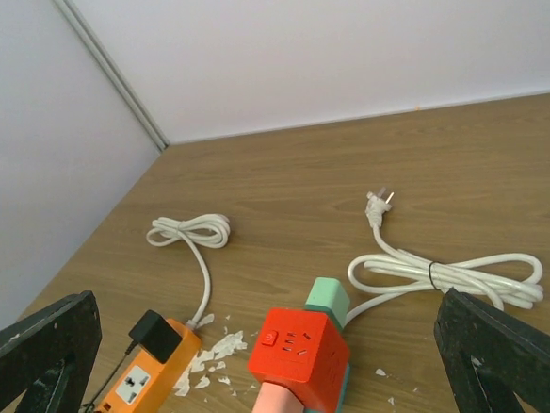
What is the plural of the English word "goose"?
Geese
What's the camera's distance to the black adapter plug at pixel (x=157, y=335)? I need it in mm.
roughly 404 millimetres
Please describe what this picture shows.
Two dark gripper fingers reach over a brown wood-grain surface holding an orange power strip with a black plug in it, a red cube-shaped power outlet, coiled white cables and scattered white scraps.
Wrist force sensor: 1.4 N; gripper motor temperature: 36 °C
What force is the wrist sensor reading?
1.4 N
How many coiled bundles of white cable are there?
There are two coiled bundles of white cable.
